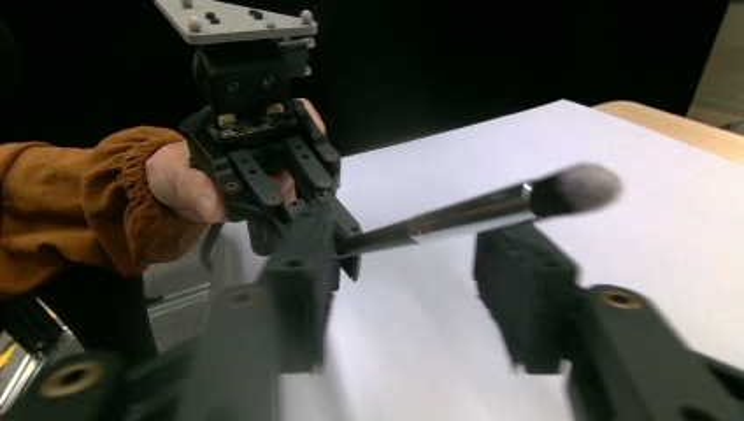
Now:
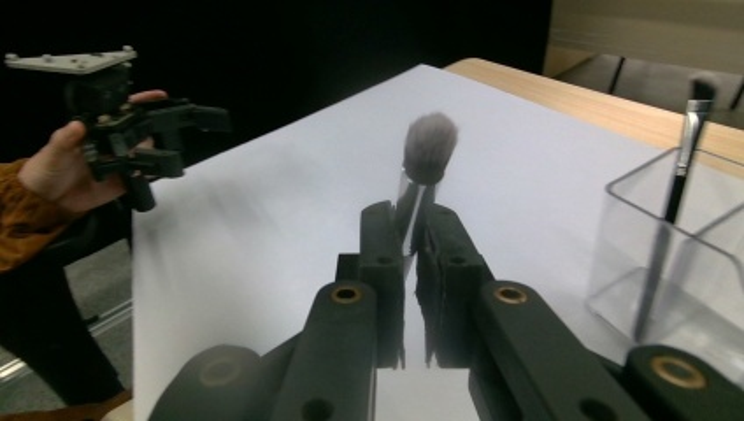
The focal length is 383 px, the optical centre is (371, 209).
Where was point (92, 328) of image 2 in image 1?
[151, 309]
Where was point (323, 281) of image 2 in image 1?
[442, 350]
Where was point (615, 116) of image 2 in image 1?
out of view
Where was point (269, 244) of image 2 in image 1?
[371, 280]
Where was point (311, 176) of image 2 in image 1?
[427, 204]
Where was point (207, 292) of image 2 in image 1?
hidden
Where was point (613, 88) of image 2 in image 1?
out of view
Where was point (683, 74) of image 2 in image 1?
out of view
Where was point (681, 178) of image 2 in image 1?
out of view
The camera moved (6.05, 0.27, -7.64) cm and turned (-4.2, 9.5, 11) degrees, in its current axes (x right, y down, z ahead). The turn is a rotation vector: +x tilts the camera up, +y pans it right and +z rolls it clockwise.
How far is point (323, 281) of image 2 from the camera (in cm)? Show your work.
In image 1: (442, 350)
Lens distortion: small
Without the rotation = (442, 350) rotated by (4.2, -9.5, -11) degrees = (399, 307)
Shift in x = 399 - 323 = 76 px
Pixels from centre = 399 - 371 = 28 px
Depth = (focal length * move right - pixels from centre * move ahead) / shift = (383 * 6.05 - 28 * (-7.64)) / 76 = (2317.15 - (-213.92)) / 76 = 2531.07 / 76 = 33.3 cm
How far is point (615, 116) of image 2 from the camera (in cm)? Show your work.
In image 1: out of view, so can't triangulate
Depth by eye ~ 45.3 cm
